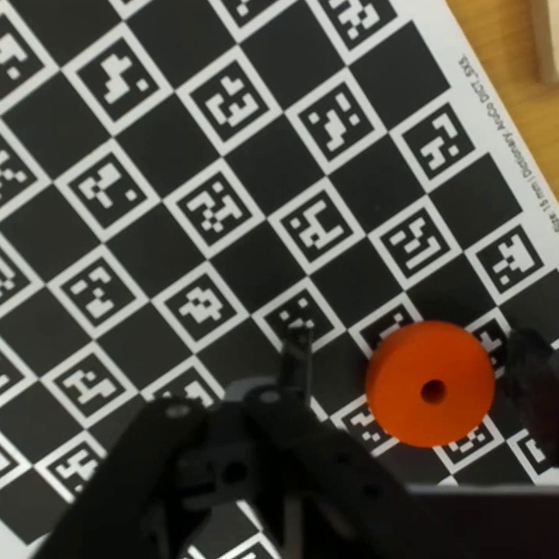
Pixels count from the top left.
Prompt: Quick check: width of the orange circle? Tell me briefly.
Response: Something like 36 mm.

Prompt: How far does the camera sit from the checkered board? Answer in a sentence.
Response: Its depth is about 157 mm.

